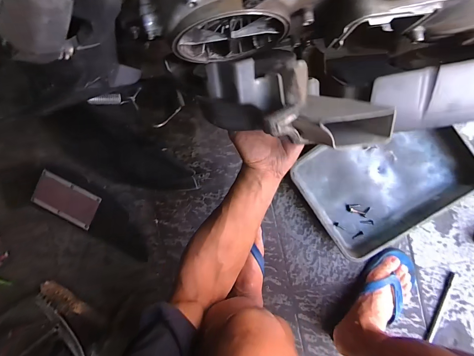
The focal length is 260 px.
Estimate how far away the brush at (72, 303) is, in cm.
66.5
